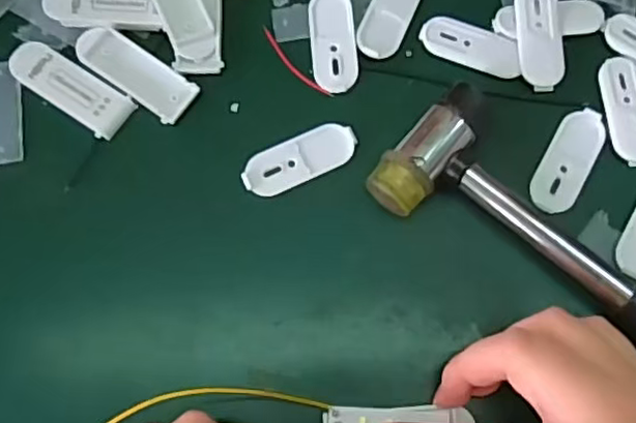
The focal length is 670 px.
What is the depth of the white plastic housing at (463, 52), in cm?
30.1
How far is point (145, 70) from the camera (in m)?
0.292
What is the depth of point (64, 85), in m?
0.291
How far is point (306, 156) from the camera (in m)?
0.285
